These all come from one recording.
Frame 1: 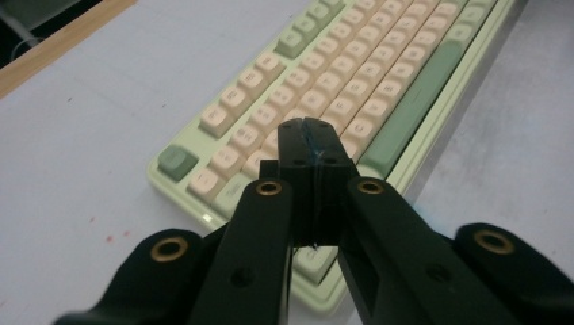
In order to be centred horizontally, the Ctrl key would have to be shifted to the right.
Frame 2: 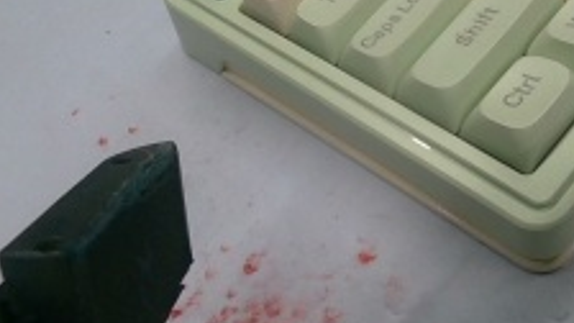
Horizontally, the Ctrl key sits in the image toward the right.
